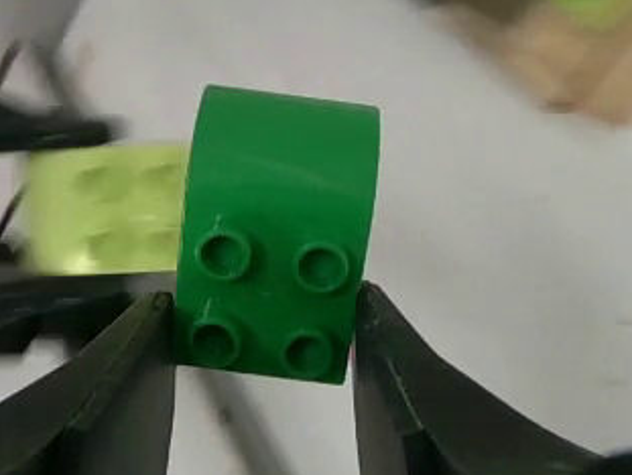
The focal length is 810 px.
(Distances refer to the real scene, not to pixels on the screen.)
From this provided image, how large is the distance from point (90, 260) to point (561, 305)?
23.4 cm

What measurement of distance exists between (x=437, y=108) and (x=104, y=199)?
0.258m

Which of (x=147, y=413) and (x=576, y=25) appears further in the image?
(x=576, y=25)

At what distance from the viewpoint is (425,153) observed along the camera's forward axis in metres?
0.421

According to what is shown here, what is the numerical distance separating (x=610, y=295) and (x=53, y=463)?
12.22 inches

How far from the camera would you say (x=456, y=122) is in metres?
0.410

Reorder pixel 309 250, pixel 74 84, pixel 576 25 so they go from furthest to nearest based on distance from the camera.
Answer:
1. pixel 74 84
2. pixel 576 25
3. pixel 309 250

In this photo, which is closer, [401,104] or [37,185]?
[37,185]

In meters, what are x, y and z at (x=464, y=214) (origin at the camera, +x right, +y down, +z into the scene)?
(0.074, -0.012, 0.402)

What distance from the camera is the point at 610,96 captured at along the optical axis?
338 mm

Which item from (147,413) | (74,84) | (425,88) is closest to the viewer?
(147,413)

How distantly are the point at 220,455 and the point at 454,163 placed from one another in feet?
0.791

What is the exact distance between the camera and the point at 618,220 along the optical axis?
0.347 m

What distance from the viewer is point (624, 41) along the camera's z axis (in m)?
0.339

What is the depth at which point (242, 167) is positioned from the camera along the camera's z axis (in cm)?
13.3

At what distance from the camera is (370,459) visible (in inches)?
4.36

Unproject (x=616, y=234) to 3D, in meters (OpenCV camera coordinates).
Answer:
(0.129, -0.002, 0.347)

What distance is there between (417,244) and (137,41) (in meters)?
0.324

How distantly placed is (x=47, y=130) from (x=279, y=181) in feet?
0.273

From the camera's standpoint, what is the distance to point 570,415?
1.164 feet

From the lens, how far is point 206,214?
0.437 feet

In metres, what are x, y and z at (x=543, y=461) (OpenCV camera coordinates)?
(0.020, 0.019, 0.071)

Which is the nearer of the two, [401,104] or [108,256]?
[108,256]
